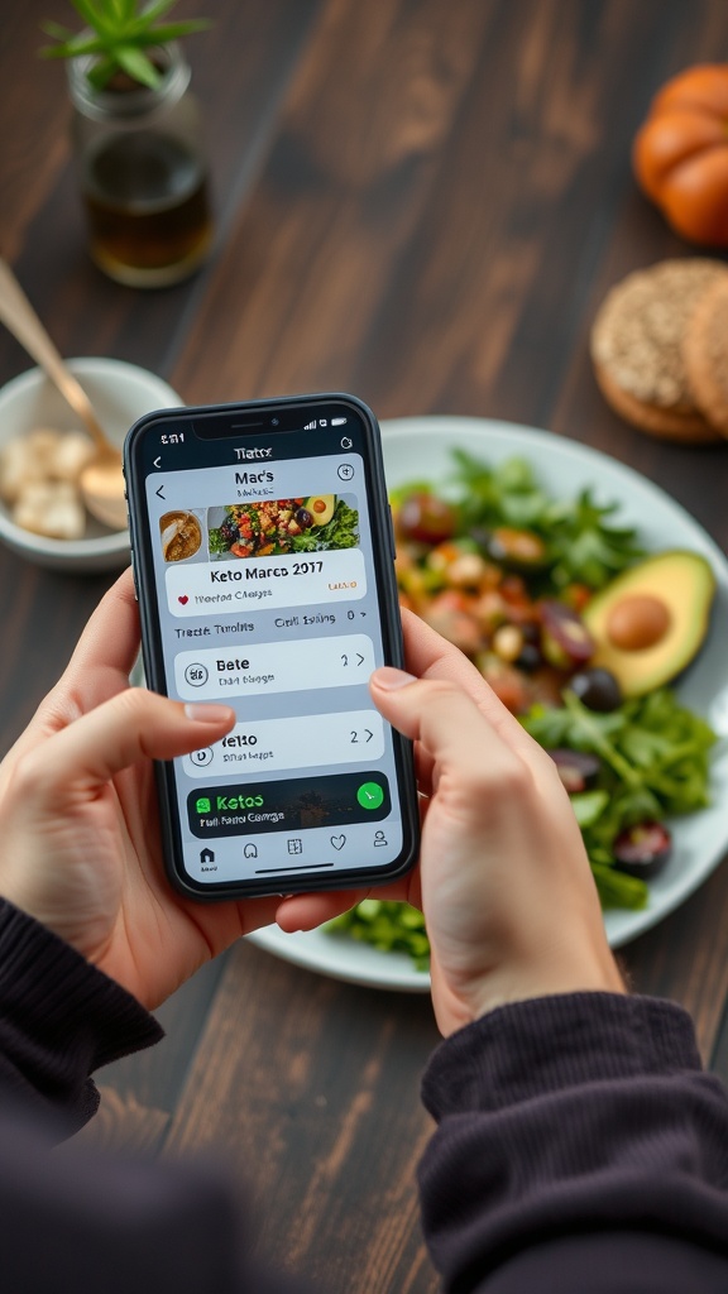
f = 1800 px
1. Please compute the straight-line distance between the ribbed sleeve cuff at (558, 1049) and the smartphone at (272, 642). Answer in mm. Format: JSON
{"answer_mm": 153}
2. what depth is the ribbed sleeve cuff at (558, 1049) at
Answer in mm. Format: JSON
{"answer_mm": 482}
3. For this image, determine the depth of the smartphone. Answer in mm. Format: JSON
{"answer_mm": 552}
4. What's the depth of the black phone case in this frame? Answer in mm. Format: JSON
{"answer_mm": 553}
